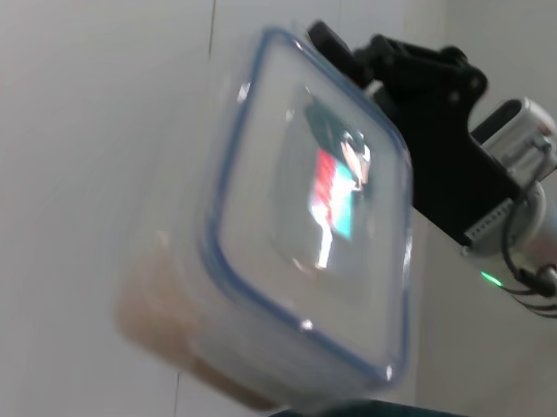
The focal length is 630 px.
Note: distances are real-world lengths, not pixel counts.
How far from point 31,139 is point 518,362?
1384 mm

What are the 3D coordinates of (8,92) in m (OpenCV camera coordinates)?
(-0.188, -0.081, 0.439)

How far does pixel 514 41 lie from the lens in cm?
163.6

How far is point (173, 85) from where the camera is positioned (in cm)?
61.2

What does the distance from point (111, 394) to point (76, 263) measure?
0.426 ft

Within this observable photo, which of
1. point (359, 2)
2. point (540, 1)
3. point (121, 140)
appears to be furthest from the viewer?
point (540, 1)

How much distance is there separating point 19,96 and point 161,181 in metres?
0.180

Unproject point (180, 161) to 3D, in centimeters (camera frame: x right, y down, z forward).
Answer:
(-9.8, -4.7, 62.8)

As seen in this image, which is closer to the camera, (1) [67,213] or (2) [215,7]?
(1) [67,213]

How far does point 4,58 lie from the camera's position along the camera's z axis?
435 mm

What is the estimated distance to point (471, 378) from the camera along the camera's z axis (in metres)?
1.578

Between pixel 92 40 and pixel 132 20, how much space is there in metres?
0.057

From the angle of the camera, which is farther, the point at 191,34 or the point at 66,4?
the point at 191,34

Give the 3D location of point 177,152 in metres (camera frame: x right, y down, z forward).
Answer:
(-0.101, -0.056, 0.624)

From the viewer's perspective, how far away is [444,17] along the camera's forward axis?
1696 mm

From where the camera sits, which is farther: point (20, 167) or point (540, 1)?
point (540, 1)

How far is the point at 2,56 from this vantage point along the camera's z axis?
0.433 m

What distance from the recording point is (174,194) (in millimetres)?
622

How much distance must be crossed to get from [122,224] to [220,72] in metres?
0.225

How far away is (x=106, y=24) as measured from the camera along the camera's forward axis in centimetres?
52.6

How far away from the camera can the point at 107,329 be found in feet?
1.786

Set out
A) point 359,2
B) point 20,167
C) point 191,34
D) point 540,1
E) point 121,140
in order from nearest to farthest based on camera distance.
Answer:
1. point 20,167
2. point 121,140
3. point 191,34
4. point 359,2
5. point 540,1

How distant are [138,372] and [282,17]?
0.483 m
